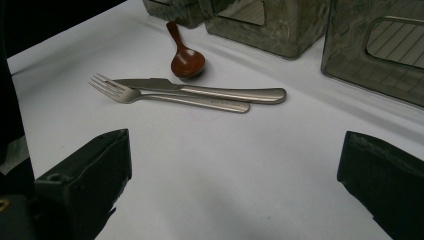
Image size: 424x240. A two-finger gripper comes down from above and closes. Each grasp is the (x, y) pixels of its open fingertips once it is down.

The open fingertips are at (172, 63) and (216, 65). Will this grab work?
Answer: Yes

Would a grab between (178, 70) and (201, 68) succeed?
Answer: No

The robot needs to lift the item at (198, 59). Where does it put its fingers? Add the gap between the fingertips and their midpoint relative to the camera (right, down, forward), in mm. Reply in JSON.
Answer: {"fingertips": [[165, 79], [214, 60]], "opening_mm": 62, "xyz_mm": [-26, -60, 259]}

